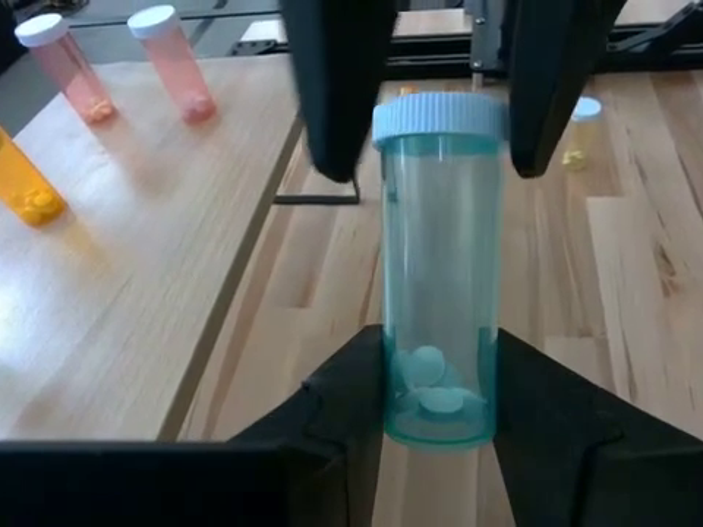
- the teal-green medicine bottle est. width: 2cm
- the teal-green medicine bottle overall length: 7cm
